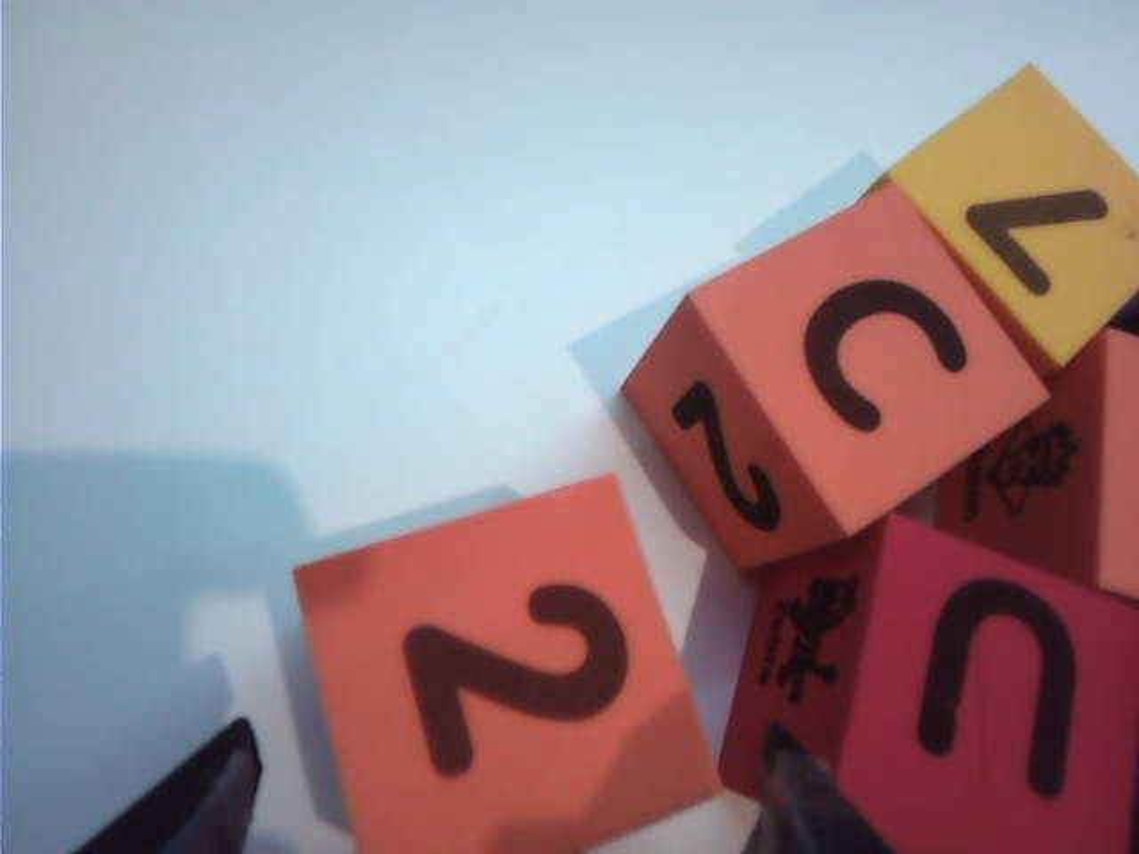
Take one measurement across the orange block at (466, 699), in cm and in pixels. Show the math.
Real size: about 4.9 cm
Endpoints: (333, 739), (669, 639)
Size in the image = sqrt((669 - 333)^2 + (739 - 639)^2) = 351 px
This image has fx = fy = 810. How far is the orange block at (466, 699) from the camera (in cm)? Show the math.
Depth = focal length * real size / size in the image = 810 * 4.9 / 351 = 11.3 cm
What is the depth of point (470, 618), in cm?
11.7
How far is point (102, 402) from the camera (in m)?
0.164
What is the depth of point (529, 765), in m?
0.113
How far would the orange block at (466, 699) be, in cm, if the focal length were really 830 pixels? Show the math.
Depth = focal length * real size / size in the image = 830 * 4.9 / 351 = 11.6 cm
